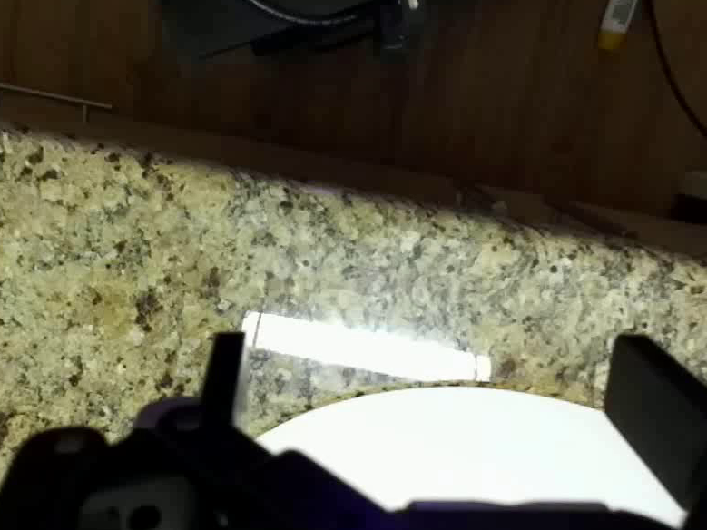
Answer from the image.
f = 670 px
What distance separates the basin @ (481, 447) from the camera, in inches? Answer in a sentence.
The camera sees the basin @ (481, 447) at a depth of 16.2 inches.

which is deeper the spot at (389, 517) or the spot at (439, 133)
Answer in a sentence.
Ranking the spot at (389, 517) and the spot at (439, 133) by depth, the farther comes out as the spot at (439, 133).

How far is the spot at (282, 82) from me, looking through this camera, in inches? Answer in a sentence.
In camera coordinates, the spot at (282, 82) has a depth of 50.5 inches.

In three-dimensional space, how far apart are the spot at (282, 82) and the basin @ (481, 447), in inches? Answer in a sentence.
The direct distance between the spot at (282, 82) and the basin @ (481, 447) works out to 39.8 inches.

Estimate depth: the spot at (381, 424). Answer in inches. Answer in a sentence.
Along the camera's viewing axis, the spot at (381, 424) is 16.1 inches out.

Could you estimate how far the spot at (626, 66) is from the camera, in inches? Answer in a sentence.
The scene depth at the spot at (626, 66) is 50.3 inches.

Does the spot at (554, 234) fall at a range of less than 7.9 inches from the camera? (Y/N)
N

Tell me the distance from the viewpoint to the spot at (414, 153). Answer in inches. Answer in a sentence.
In this image, the depth of the spot at (414, 153) is roughly 51.7 inches.

